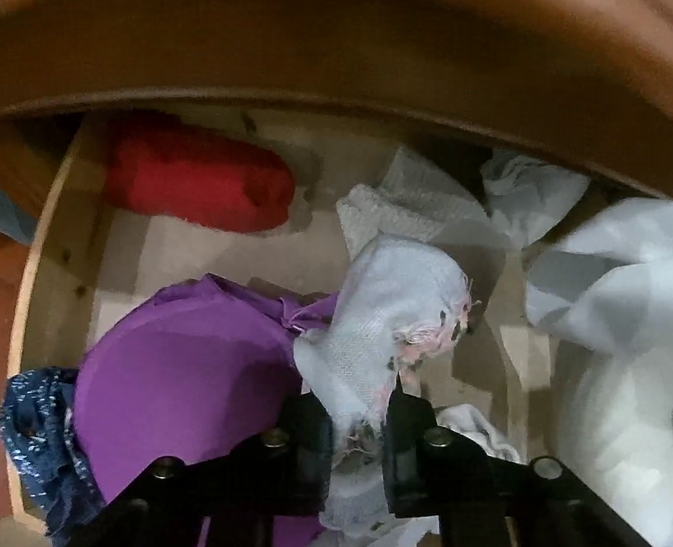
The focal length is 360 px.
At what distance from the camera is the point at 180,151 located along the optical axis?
19.8 centimetres

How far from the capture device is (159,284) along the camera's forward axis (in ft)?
0.718

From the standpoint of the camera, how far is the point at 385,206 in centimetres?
20.0

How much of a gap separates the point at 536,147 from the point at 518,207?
0.390 ft

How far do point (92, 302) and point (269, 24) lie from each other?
21.5 centimetres

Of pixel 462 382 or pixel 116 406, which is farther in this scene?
pixel 462 382

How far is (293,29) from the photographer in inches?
3.04

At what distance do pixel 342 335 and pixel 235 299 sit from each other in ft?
0.260

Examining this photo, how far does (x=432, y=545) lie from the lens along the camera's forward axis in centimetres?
16.0

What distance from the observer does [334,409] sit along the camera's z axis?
9.8 centimetres

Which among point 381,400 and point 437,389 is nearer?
point 381,400

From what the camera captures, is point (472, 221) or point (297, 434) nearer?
point (297, 434)

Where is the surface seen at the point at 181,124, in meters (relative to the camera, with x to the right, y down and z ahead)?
(-0.113, -0.107, 0.229)

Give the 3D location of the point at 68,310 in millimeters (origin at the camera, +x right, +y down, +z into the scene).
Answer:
(-166, 22, 178)

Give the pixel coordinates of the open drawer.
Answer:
[38,300]

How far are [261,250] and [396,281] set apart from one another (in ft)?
0.445

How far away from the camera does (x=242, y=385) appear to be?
0.438ft

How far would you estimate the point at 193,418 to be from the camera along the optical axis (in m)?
0.117
